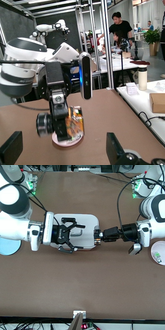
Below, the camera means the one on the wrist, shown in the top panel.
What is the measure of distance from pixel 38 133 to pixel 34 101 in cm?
108.6

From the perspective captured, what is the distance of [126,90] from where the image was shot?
1.272 meters

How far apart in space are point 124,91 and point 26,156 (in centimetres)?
90.8

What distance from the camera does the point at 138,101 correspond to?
42.28 inches

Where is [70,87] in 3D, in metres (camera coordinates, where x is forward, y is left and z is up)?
(0.368, 0.030, -0.014)

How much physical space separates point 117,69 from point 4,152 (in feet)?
6.549

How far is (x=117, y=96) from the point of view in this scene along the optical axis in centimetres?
120.7

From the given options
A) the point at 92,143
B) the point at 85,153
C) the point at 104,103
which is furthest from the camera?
the point at 104,103

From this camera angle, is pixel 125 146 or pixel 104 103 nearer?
pixel 125 146

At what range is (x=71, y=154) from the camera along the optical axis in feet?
2.275

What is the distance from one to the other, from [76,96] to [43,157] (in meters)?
0.699

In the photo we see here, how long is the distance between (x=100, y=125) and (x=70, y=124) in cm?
62.2

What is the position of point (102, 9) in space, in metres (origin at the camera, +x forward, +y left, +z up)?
(1.143, -0.160, 0.584)

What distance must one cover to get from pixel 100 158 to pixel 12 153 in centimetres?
61.8

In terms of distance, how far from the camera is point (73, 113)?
30.0cm

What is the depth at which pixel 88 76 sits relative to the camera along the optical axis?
0.351 meters

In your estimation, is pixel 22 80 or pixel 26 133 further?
pixel 26 133

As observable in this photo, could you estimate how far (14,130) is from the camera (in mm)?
946

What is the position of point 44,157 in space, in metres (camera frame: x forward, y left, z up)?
(0.693, 0.189, -0.371)

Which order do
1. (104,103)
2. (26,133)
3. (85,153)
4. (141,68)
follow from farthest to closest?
1. (141,68)
2. (104,103)
3. (26,133)
4. (85,153)

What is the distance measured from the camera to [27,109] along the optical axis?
119.9cm

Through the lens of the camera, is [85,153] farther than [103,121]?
No

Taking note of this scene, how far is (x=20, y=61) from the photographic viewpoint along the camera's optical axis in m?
0.355
